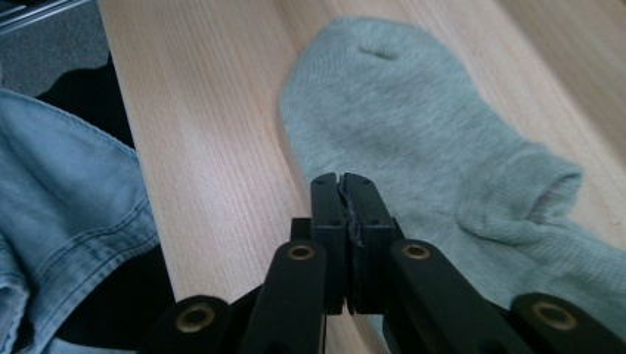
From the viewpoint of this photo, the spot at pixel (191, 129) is 14 centimetres away.
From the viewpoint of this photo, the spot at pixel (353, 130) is 12 centimetres away.
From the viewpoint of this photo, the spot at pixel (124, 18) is 17 centimetres away.
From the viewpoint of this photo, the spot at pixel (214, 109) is 15 centimetres away.
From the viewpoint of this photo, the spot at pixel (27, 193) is 21 centimetres away.
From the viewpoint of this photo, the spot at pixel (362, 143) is 12 centimetres away.
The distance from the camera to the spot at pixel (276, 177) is 13 centimetres.
